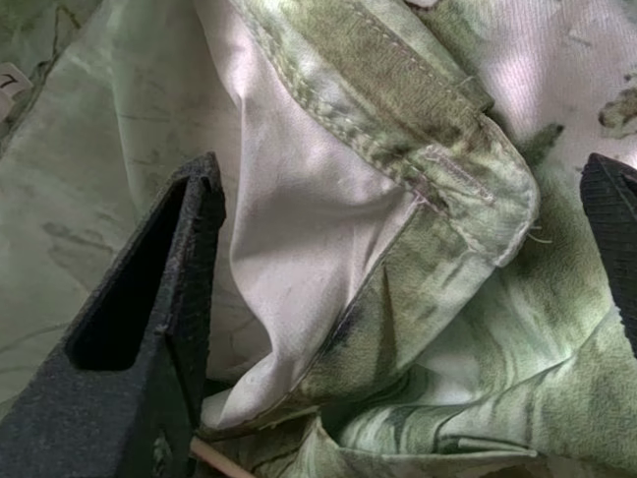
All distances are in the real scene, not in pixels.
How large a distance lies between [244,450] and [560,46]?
0.493 ft

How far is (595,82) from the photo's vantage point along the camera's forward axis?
0.440 ft

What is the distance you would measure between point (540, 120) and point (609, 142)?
0.016 metres

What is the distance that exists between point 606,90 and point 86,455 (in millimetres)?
122

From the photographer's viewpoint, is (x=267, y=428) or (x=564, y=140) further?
(x=267, y=428)

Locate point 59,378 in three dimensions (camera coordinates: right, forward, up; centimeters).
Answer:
(-3.0, 7.7, -1.6)

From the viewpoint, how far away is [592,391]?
0.129 metres

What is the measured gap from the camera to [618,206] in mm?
104

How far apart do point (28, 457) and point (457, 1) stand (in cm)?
12.3

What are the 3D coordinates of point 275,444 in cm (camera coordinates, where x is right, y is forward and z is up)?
(-1.3, 20.0, -6.3)

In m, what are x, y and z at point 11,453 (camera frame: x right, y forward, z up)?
(-0.032, 0.069, -0.022)

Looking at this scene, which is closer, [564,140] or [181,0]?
[564,140]

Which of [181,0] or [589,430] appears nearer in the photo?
[589,430]

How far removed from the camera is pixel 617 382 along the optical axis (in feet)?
0.413

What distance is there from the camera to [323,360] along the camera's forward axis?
0.179 m

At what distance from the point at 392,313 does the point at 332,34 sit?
0.247 ft

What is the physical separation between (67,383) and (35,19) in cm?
11.5

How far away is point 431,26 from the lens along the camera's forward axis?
0.146 meters

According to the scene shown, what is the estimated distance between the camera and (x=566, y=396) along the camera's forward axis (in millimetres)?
132

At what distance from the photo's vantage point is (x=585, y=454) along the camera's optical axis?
0.132 metres

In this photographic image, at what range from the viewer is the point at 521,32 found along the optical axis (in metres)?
0.137
